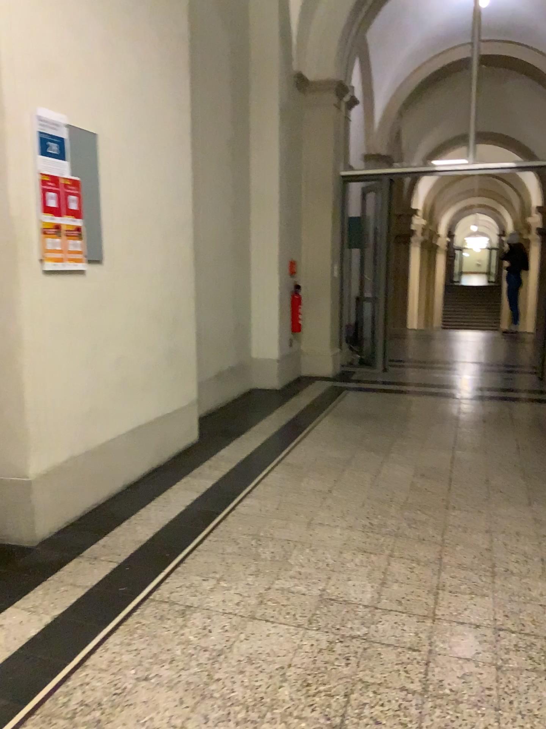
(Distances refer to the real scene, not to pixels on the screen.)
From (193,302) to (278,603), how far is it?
229 centimetres

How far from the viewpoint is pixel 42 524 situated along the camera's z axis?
2.69 meters

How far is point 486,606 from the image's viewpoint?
215 cm

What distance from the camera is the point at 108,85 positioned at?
2.97 meters

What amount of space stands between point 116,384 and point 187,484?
69cm

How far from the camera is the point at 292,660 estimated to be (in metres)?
1.85

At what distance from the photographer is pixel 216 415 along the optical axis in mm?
4816

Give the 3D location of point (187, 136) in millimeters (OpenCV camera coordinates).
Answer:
(-536, -1398, 3824)

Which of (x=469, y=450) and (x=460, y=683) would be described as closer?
(x=460, y=683)

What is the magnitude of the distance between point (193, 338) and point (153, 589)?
80.7 inches

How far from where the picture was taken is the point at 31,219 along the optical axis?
99.0 inches

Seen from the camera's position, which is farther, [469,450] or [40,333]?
[469,450]

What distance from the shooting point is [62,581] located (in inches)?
90.4

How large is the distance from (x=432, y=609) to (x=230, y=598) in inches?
28.6

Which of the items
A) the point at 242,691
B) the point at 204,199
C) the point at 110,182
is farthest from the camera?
the point at 204,199

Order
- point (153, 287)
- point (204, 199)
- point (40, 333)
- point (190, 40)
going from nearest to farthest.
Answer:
point (40, 333) < point (153, 287) < point (190, 40) < point (204, 199)

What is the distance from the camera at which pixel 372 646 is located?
1.92 metres

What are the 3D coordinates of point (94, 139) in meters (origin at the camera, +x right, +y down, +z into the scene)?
(-0.85, -1.03, 2.86)

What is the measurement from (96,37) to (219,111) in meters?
2.17

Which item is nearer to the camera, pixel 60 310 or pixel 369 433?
pixel 60 310

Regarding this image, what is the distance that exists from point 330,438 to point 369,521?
1336 mm

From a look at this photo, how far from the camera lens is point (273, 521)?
288cm

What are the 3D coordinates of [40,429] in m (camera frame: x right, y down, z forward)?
(-1.02, 0.32, 2.65)
